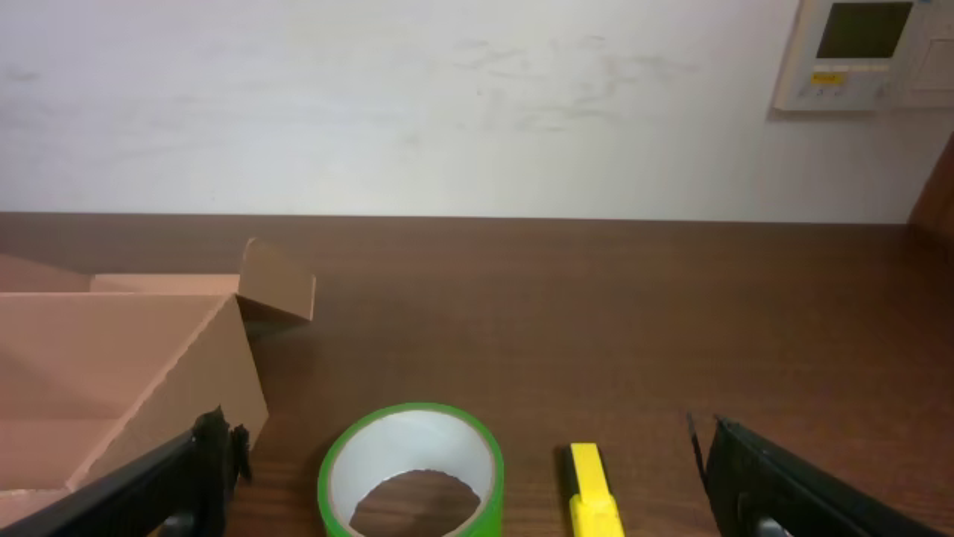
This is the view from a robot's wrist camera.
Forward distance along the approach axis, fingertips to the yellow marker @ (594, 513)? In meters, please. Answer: 0.102 m
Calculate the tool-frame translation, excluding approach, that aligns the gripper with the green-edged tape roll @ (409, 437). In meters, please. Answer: 0.037 m to the left, 0.130 m down
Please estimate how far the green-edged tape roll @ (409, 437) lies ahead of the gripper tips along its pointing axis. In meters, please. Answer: 0.136 m
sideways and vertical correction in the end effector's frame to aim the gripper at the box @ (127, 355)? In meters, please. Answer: 0.216 m to the left, 0.102 m down
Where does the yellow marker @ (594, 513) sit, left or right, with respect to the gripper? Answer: right
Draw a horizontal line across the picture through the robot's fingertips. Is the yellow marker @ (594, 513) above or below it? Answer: below
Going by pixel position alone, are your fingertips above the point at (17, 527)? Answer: yes
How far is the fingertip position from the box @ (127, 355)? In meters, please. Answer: 0.296 m
